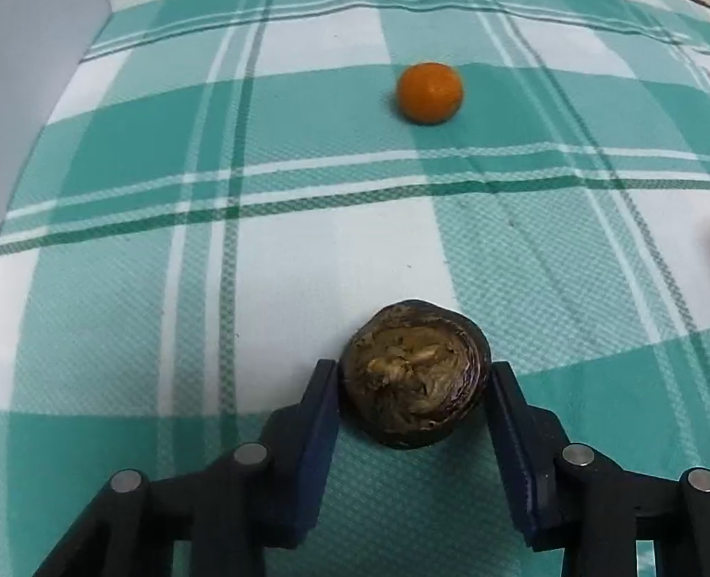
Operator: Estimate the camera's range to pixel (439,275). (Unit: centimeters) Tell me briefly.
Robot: The camera depth at pixel (439,275) is 14.8 cm.
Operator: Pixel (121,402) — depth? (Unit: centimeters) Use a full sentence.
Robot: Seen from the camera, pixel (121,402) lies at a depth of 12.8 cm.
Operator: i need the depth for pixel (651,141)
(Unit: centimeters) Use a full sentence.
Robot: Relative to the camera, pixel (651,141) sits at a depth of 18.4 cm.
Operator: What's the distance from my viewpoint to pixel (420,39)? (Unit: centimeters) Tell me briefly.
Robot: Looking through the camera, pixel (420,39) is about 22.7 cm away.
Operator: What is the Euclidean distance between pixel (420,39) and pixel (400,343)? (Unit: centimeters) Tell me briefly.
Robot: The distance of pixel (420,39) from pixel (400,343) is about 20.3 cm.
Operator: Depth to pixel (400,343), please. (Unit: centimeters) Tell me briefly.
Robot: Pixel (400,343) sits 11.0 cm from the camera.
